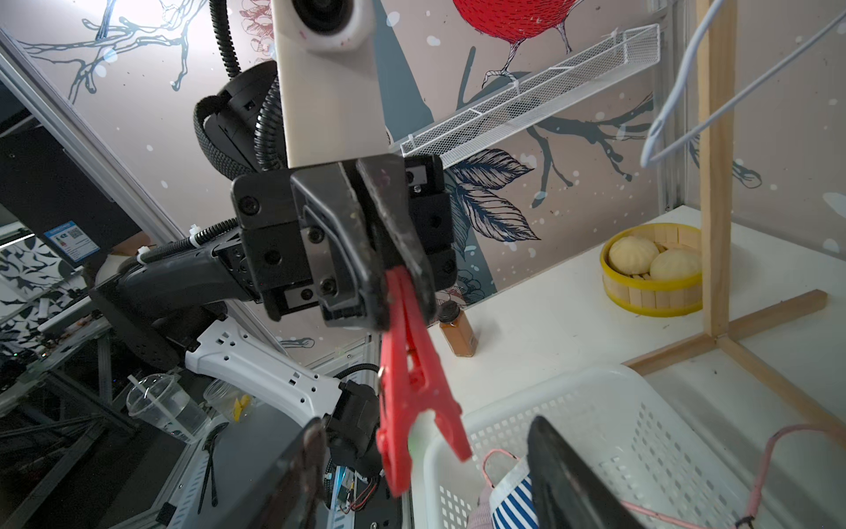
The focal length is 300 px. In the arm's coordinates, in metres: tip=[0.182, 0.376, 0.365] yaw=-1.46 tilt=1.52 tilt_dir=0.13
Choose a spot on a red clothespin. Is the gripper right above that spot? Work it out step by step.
Red clothespin: at (415, 390)
Spot straight below the gripper: (426, 430)
Gap right in the picture ≈ 0.006 m (measured in the arm's xy plane; from this camera angle, the point appears left of the landing spot)
Gap up in the picture ≈ -0.006 m (measured in the arm's xy plane; from this camera angle, the point appears above the landing spot)
Picture right, in the arm's axes = (cos(yaw), sin(yaw)) = (cos(-1.46), sin(-1.46)) = (0.111, -0.994)
Picture up, in the arm's axes = (-sin(yaw), cos(yaw)) = (0.994, 0.111)
Move = gap right × picture right + gap up × picture up = 0.006 × (0.111, -0.994) + (-0.006) × (0.994, 0.111) = (-0.005, -0.007) m
Goal = tip + move = (0.182, 0.376) + (-0.005, -0.007) = (0.177, 0.369) m
Distance to move = √((-0.005)² + (-0.007)²) = 0.009 m
Lined up (within 0.02 m)? 0.009 < 0.02, so yes
